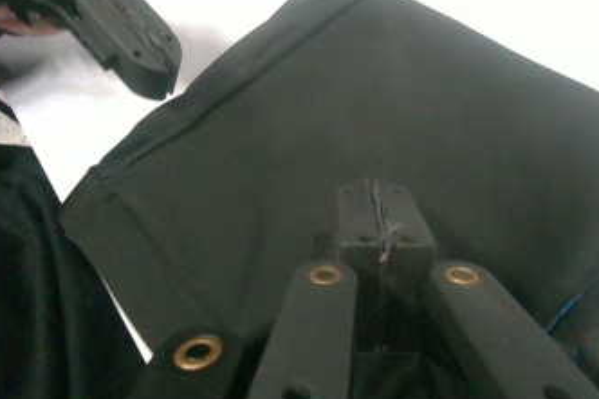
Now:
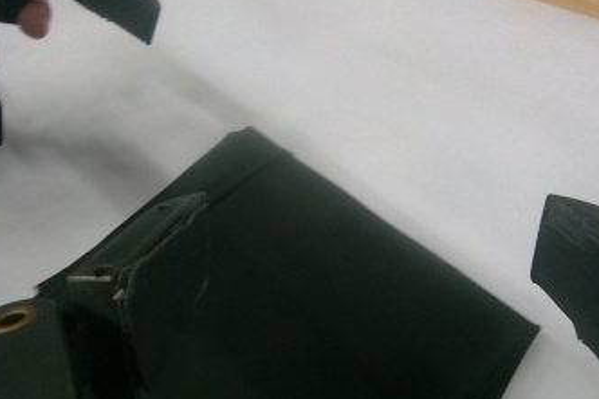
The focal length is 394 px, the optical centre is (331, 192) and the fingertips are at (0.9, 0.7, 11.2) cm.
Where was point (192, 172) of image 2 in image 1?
[280, 13]
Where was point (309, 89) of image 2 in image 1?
out of view
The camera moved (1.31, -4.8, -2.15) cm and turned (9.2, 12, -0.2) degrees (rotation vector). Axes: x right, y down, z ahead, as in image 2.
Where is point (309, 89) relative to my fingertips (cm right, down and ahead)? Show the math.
Match in image 1: out of view, so can't triangulate
Estimated depth ≈ 30.9 cm
Right of the camera = (x − centre x) × depth / focal length = (309 − 331) × 30.9 / 394 = -1.7 cm
Down from the camera = (y − centre y) × depth / focal length = (89 − 192) × 30.9 / 394 = -8.1 cm
From the fingertips = (right, down, depth) − fingertips = (-1.7, -8.1, 30.9) − (0.9, 0.7, 11.2) = (-2.6, -8.8, 19.7) cm
Between the fingers? no
